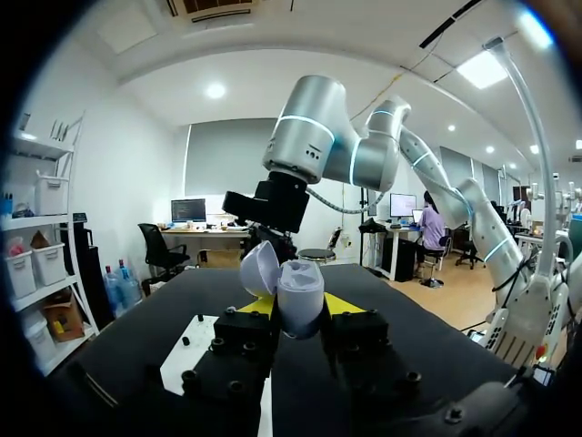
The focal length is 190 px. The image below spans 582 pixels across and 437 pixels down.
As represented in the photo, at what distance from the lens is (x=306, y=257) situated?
1686 millimetres

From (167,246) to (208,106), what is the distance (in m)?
2.191

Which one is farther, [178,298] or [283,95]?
[283,95]

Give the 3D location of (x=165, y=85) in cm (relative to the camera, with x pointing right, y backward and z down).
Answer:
(-155.0, -135.1, -157.1)

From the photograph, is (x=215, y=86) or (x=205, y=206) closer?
(x=215, y=86)

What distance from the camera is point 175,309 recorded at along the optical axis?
13.09 inches

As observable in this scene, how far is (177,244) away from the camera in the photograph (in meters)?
2.513

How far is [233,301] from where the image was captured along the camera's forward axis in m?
0.415

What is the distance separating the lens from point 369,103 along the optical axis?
7.054 ft

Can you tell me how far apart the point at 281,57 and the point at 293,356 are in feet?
6.904

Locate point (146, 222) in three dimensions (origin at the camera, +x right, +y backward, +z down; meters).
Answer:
(-2.082, -1.995, 0.007)

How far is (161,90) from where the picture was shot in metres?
1.420

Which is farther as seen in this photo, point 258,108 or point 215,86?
point 258,108

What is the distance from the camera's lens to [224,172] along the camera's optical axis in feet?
8.961

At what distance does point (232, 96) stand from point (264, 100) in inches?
17.26

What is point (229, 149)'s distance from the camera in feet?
8.927

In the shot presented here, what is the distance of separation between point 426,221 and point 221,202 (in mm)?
2844

